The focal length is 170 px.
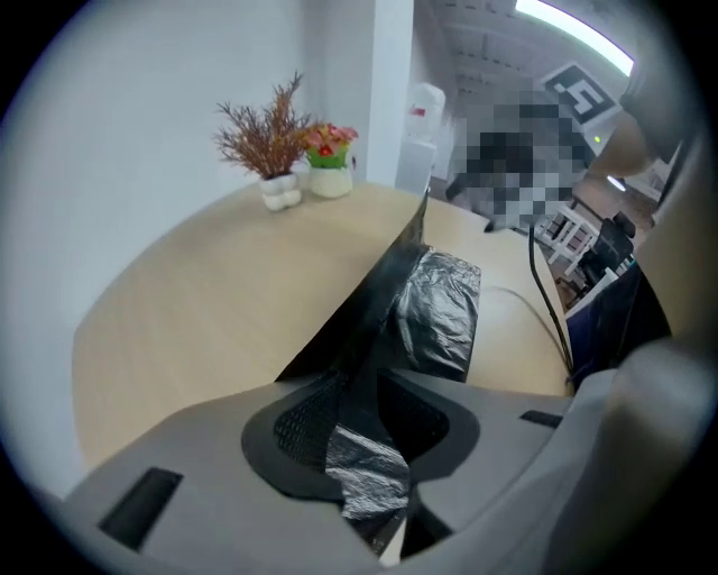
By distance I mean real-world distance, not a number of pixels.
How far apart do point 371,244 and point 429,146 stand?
1370 millimetres

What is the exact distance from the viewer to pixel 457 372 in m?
0.165

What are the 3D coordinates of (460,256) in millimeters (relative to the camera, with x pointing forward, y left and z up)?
(295, -205, 57)

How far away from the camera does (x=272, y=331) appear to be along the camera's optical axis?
0.652ft

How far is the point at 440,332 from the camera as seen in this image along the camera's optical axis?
195mm

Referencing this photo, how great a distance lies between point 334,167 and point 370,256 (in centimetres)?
26.6

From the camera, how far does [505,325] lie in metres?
0.206

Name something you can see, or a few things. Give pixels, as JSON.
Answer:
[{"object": "crinkled film", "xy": [432, 309]}]

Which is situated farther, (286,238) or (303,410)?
(286,238)

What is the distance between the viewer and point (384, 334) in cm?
19.4

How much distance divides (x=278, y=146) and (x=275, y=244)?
0.690 ft

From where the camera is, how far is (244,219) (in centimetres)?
36.5

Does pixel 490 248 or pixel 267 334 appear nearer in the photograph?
pixel 267 334

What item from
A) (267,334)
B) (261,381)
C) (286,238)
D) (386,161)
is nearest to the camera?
(261,381)

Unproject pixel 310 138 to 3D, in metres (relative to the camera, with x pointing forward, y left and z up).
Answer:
(0.279, 0.091, 0.304)

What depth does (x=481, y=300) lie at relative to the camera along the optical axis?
233 millimetres

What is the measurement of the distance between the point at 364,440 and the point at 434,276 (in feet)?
0.766

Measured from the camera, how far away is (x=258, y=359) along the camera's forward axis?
6.92 inches
